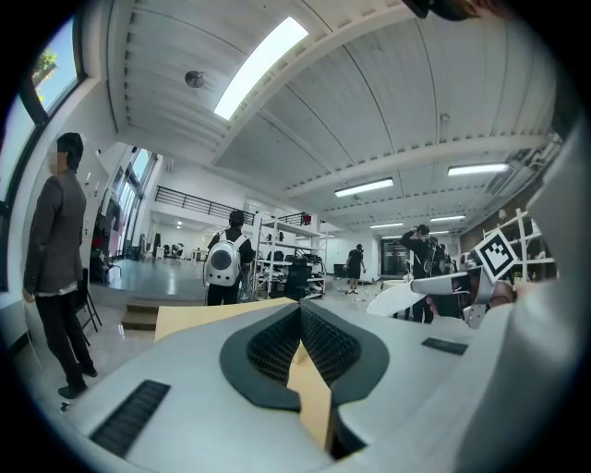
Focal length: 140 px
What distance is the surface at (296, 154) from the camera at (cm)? approximately 220.7 cm
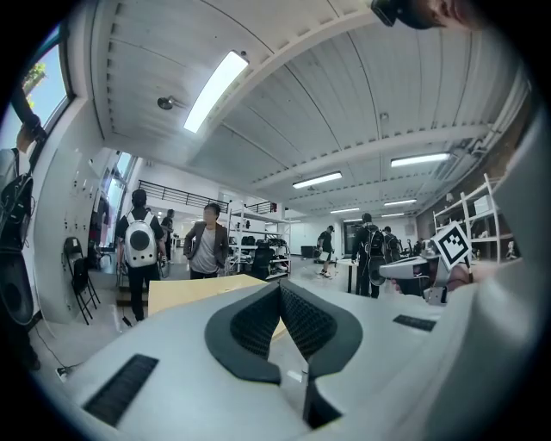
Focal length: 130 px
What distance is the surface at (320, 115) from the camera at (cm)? approximately 148.2 cm
